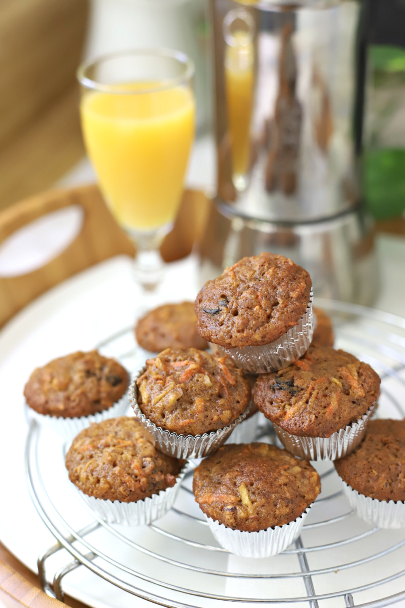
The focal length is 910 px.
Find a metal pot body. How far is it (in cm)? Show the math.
Location: (301, 244)
Edge pixels: (204, 236), (377, 264)
Apparent span = √((377 − 204)² + (264 − 236)²) = 175 px
Real span ≈ 10.8 cm
Distance = focal length × real span / apparent span = 910 × 10.8 / 175 = 56.2 cm
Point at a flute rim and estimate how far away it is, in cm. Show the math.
Location: (135, 53)
Edge pixels: (76, 76), (194, 66)
Apparent span = √((194 − 76)² + (76 − 66)²) = 118 px
Real span ≈ 7.3 cm
Distance = focal length × real span / apparent span = 910 × 7.3 / 118 = 56.3 cm
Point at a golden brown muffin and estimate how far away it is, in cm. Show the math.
Location: (254, 486)
Edge pixels: (192, 486), (320, 487)
Apparent span = √((320 − 192)² + (487 − 486)²) = 128 px
Real span ≈ 5.8 cm
Distance = focal length × real span / apparent span = 910 × 5.8 / 128 = 41.2 cm
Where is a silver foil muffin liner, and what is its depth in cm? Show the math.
Location: (182, 441)
Edge pixels: (129, 402), (219, 447)
Apparent span = √((219 − 129)² + (447 − 402)²) = 101 px
Real span ≈ 4.6 cm
Distance = focal length × real span / apparent span = 910 × 4.6 / 101 = 41.4 cm
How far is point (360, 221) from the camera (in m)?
0.570
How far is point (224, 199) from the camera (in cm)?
57.6
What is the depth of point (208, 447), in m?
0.429
